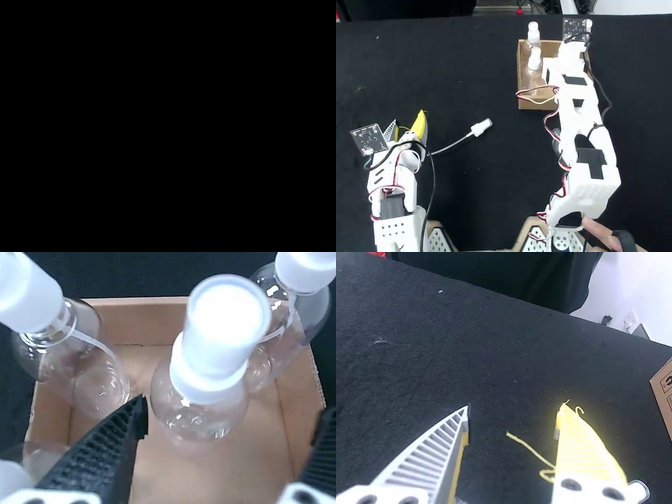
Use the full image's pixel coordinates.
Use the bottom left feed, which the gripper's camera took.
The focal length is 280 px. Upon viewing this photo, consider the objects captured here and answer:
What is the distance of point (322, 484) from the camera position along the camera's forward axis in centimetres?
8.0

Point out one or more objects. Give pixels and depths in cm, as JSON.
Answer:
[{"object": "cardboard box", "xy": [134, 320], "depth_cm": 17.9}]

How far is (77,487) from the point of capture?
0.081 metres

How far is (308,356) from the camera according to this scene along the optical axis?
6.04 inches

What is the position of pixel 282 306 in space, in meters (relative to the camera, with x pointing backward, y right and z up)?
(-0.114, 0.048, 0.030)

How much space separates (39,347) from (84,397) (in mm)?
47

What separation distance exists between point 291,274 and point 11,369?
0.204 meters

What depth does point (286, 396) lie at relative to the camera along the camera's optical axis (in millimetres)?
182

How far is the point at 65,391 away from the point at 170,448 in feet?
0.267

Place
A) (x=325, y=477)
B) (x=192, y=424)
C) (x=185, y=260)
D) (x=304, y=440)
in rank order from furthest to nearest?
(x=185, y=260), (x=304, y=440), (x=192, y=424), (x=325, y=477)

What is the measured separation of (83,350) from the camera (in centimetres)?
11.8

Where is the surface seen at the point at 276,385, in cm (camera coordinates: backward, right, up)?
(-19.5, 7.7, -0.5)

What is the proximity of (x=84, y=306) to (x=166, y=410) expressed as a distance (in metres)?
0.057

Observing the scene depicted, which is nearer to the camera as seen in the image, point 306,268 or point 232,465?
point 306,268

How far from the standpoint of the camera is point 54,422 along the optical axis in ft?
0.545

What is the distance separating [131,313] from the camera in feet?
0.562

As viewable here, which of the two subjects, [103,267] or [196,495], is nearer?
[196,495]

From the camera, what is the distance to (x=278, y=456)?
18.1 cm
